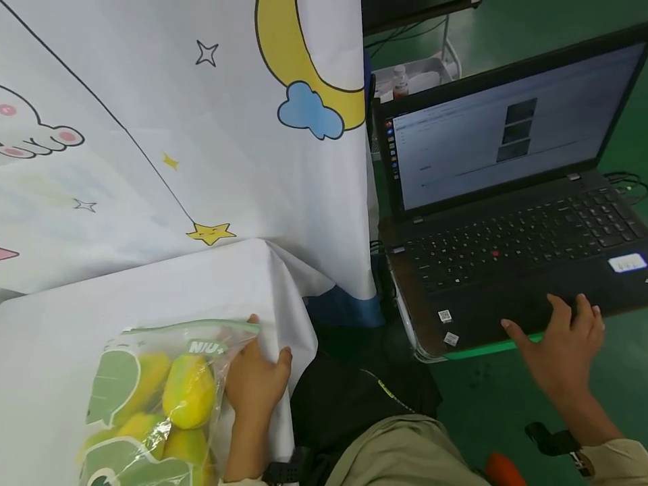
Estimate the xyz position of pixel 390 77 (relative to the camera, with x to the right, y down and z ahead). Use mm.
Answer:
(246, -677, 1164)

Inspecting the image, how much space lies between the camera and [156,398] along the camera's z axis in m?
0.41

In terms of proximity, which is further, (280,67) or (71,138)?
(71,138)

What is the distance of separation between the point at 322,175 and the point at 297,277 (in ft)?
1.02

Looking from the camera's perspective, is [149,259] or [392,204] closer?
[392,204]

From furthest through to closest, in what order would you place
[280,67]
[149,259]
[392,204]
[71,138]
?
[149,259] > [392,204] > [71,138] > [280,67]

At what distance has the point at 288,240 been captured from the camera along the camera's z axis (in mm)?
673

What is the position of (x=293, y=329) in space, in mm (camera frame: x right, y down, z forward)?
(-55, 173, 569)

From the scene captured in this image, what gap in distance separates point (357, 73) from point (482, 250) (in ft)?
1.23

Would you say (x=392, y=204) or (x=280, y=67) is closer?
(x=280, y=67)

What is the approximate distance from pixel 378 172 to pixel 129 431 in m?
0.51

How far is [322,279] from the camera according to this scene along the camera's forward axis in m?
0.72

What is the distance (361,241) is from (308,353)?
23.7cm

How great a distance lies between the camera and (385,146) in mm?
457

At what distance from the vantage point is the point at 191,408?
0.41 m

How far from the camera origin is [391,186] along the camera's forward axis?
52.3 centimetres

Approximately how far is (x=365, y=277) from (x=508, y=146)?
35.3 centimetres

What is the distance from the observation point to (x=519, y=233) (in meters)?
0.53

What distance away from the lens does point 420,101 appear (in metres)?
0.41

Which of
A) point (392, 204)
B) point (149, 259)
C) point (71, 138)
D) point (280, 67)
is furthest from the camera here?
point (149, 259)

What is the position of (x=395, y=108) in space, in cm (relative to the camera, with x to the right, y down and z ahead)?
(9.4, -19.5, 41.6)

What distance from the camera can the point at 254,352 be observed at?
1.558 ft

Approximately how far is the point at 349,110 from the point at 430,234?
1.005ft
